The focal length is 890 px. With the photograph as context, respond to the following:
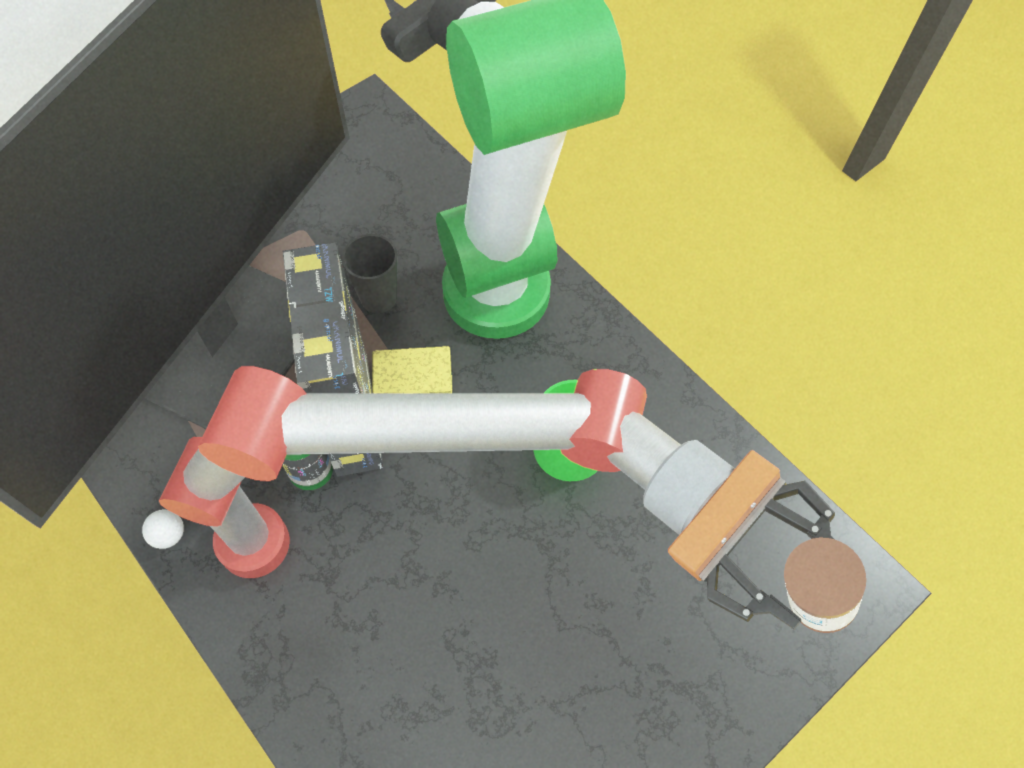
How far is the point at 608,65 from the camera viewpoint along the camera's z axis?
69.1cm

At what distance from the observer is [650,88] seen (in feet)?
8.531

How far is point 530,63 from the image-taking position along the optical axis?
0.673 m

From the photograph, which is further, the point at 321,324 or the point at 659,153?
the point at 659,153

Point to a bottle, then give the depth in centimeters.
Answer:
(824, 584), 56.6 centimeters

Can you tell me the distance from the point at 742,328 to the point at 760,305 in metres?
0.087

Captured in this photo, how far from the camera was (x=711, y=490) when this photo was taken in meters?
0.655

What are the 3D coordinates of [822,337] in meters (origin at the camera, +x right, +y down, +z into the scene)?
(0.772, -0.116, 2.208)

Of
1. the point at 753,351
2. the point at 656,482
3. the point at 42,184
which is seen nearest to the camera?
the point at 656,482

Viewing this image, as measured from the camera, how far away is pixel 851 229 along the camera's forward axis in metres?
2.366

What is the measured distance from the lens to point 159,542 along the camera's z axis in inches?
38.24

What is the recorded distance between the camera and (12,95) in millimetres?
1159

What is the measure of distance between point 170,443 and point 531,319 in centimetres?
46.3

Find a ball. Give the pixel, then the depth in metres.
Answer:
[162,529], 0.969 metres

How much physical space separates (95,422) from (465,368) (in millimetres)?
424

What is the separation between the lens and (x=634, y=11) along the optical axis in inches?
108.40

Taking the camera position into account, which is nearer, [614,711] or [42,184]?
[42,184]

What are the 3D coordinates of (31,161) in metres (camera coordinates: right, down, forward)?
(-0.385, -0.178, 0.711)

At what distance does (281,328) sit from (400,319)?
0.150m
